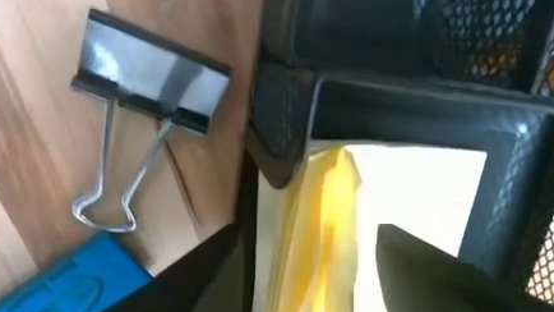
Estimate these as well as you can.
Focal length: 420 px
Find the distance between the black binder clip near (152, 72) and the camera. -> 0.100 metres
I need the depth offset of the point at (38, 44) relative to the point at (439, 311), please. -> 0.026 metres
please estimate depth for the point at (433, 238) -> 0.122 metres
